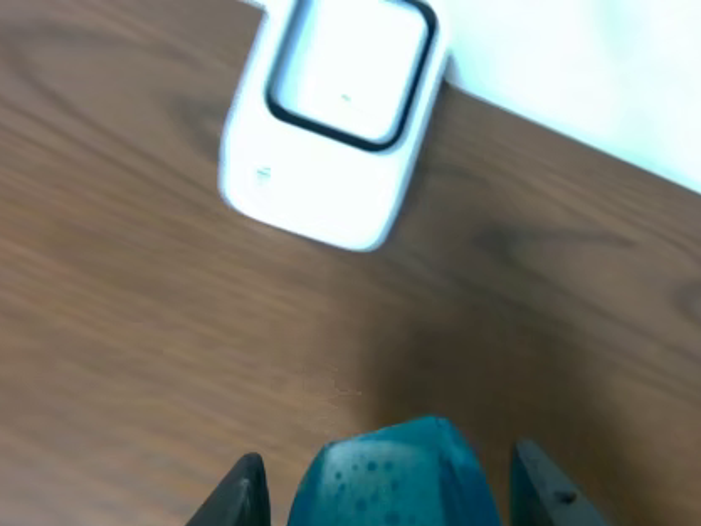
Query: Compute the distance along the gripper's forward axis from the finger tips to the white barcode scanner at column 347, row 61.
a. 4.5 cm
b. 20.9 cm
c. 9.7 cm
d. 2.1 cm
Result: b.
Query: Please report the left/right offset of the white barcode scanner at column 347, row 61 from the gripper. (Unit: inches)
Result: left: 0.5 in
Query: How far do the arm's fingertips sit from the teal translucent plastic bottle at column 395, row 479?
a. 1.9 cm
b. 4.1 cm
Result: a.
